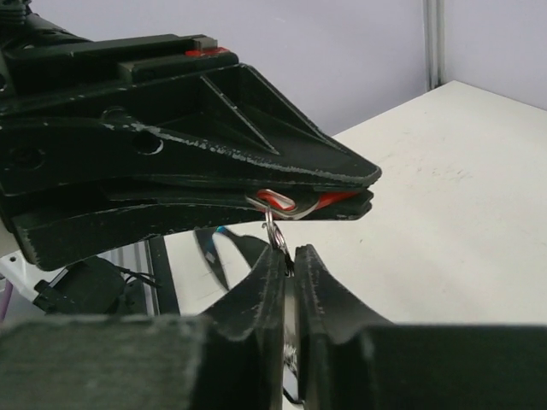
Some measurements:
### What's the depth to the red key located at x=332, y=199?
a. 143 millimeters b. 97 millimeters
a

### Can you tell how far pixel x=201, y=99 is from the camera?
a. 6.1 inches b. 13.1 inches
a

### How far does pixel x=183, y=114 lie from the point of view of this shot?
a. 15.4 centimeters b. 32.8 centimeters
a

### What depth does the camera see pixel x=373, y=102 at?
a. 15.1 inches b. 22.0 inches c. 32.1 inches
c

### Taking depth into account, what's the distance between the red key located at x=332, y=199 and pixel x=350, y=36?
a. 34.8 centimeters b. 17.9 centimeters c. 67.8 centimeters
c

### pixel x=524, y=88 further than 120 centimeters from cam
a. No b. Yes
a

